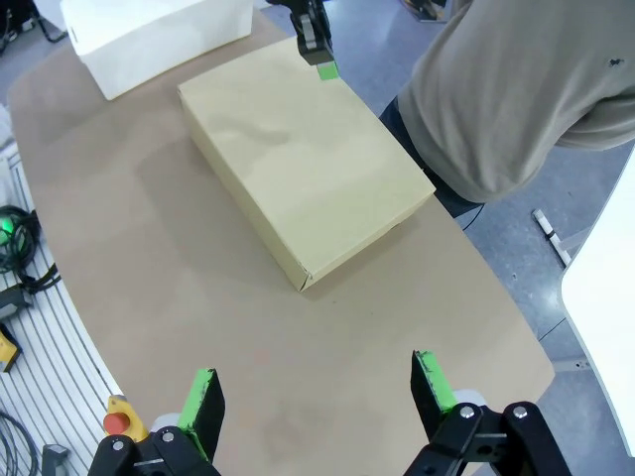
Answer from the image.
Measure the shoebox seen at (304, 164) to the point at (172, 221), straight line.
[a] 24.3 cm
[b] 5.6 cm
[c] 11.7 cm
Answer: [a]
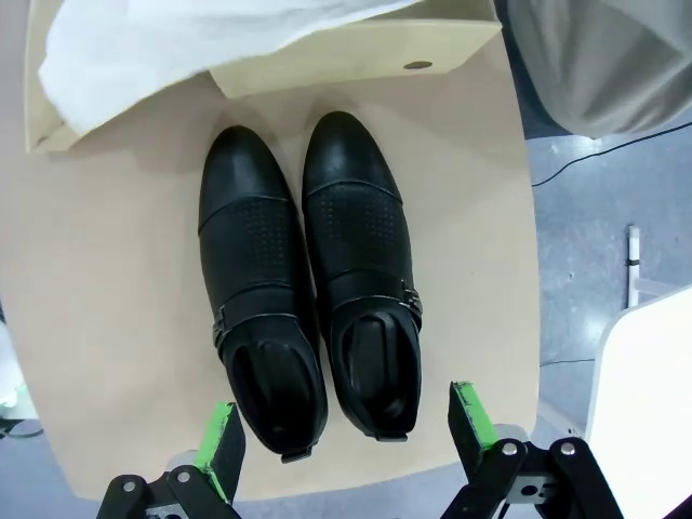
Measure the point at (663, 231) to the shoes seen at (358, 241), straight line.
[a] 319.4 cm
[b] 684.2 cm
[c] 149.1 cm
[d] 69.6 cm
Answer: [c]
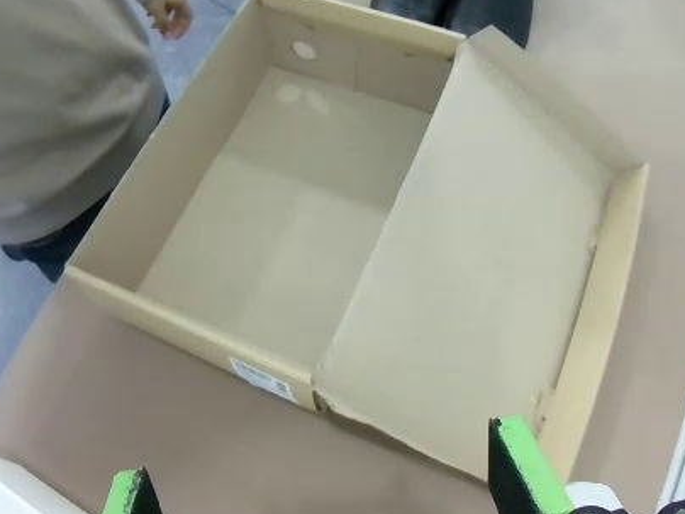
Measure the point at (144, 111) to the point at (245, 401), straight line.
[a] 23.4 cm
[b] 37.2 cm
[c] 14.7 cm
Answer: [b]
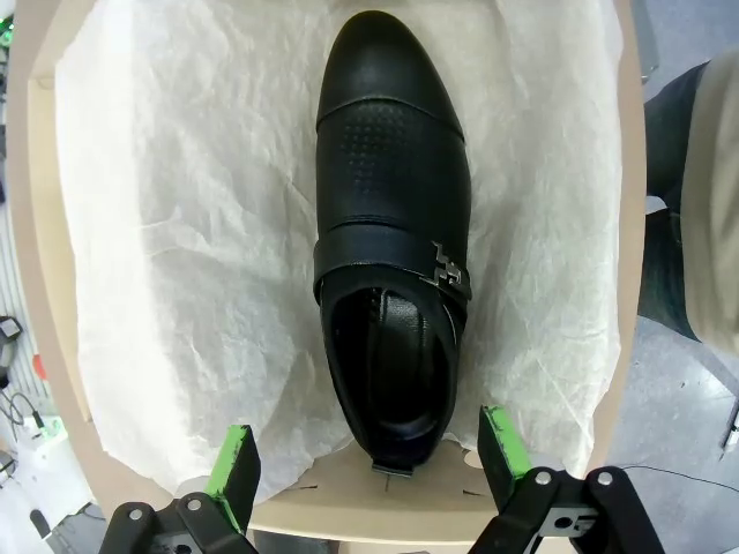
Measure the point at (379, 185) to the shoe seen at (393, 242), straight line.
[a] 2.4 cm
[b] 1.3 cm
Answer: [a]
